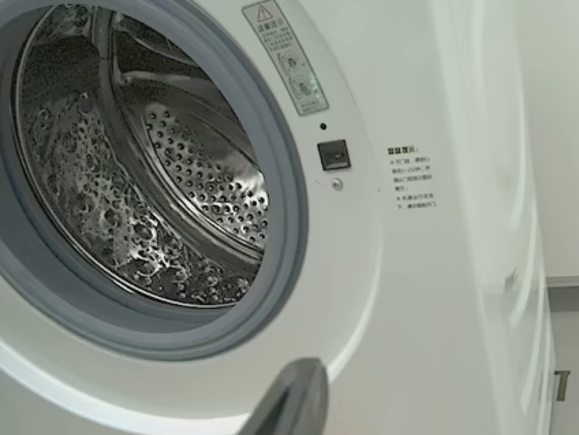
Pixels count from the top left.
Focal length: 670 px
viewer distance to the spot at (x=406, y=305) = 508 mm
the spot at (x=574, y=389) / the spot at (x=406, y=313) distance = 543 mm
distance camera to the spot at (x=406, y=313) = 511 mm
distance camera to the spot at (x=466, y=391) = 517 mm
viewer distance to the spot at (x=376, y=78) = 471 mm
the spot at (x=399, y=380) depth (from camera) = 535 mm
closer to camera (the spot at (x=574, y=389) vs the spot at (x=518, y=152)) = the spot at (x=518, y=152)
